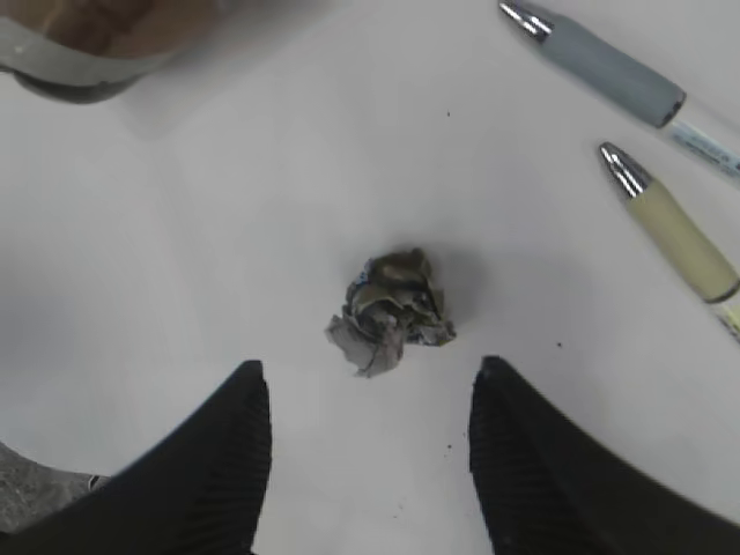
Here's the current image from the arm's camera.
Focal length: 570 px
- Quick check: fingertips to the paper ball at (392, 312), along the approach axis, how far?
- Around 1.6 in.
